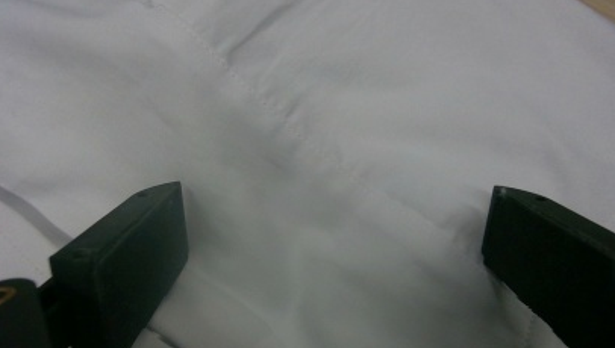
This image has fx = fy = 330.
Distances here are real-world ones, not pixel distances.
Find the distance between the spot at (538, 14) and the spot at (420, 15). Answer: They're about 6.4 cm apart.
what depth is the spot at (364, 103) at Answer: The camera is 13.4 cm from the spot at (364, 103).
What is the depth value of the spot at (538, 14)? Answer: 16.3 cm.
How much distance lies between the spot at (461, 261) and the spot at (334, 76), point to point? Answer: Estimated: 8.4 cm.
